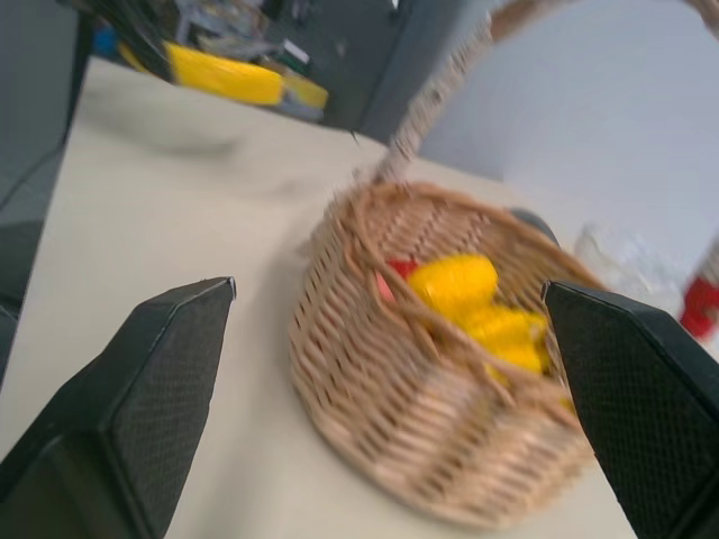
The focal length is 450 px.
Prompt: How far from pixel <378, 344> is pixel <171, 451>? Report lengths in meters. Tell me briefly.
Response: They're about 0.136 metres apart.

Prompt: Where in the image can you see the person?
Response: I can't tell, because I don't see any person.

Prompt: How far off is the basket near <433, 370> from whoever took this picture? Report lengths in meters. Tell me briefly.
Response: Maybe 0.184 metres.

